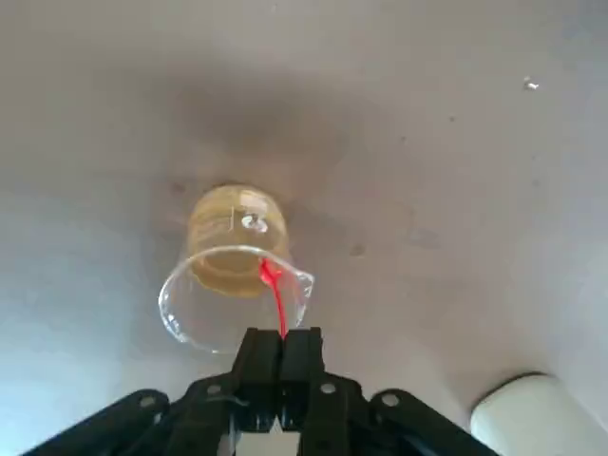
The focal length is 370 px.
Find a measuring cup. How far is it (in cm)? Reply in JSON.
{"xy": [218, 294], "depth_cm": 24.6}
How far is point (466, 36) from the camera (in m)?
0.235
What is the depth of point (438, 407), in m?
0.429
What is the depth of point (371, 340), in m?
0.361
